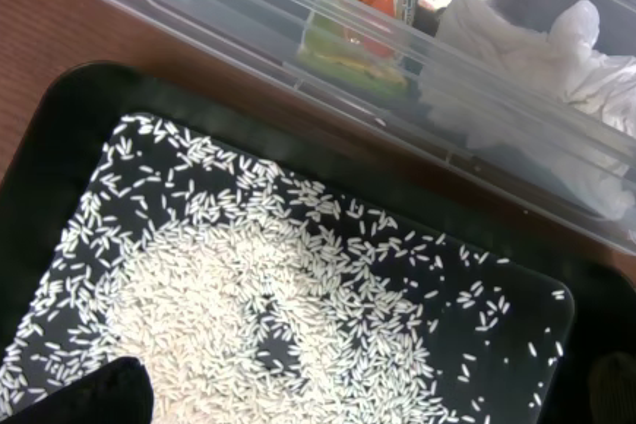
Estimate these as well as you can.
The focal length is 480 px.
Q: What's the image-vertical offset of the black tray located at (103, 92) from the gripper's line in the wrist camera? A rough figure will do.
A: up by 3 cm
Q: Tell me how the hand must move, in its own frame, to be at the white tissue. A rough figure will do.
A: right by 9 cm, up by 4 cm, forward by 15 cm
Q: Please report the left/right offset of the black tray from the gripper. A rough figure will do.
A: left by 12 cm
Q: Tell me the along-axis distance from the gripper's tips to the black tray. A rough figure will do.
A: 14 cm
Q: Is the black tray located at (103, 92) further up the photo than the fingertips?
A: yes
